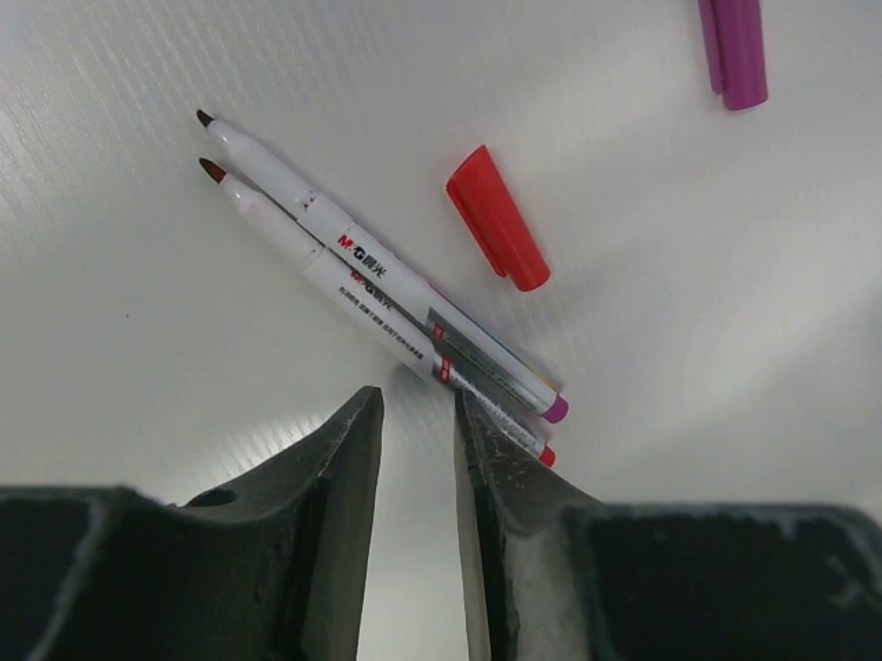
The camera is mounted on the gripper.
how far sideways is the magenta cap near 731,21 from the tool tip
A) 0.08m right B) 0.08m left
A)
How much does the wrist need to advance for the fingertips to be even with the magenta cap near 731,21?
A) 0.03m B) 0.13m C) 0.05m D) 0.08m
D)
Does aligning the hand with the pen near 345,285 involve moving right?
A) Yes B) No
B)
